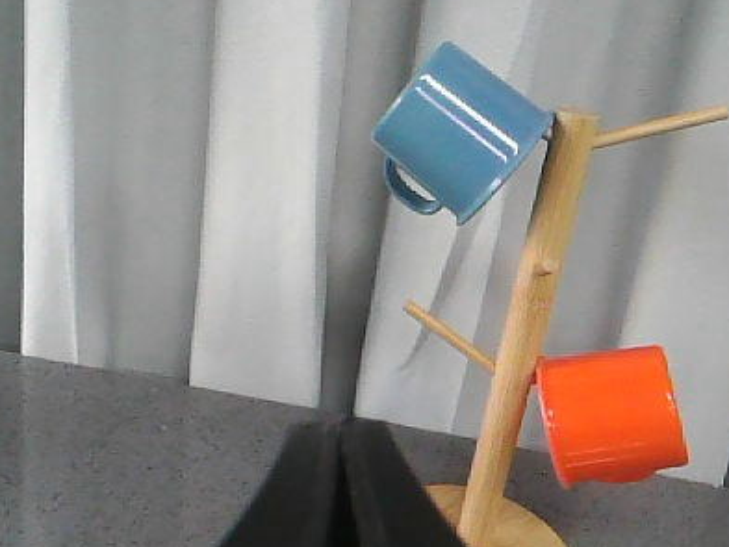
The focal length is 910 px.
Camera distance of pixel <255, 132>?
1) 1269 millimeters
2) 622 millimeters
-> 2
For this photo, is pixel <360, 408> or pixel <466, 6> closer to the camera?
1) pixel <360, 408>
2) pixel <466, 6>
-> 2
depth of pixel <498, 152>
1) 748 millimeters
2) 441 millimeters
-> 2
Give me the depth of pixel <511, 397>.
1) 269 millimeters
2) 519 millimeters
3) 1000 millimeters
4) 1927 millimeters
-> 2
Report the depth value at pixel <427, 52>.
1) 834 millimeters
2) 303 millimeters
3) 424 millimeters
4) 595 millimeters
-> 4
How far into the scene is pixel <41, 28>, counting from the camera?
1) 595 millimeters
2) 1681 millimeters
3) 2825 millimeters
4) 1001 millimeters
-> 1
